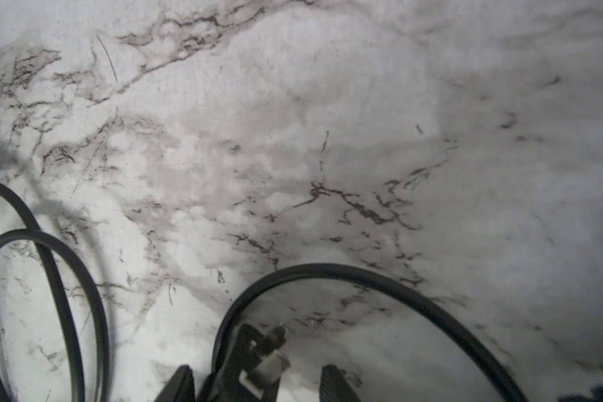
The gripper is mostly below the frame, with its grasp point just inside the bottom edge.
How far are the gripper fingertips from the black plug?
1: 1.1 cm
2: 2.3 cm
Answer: 1: 1.1 cm
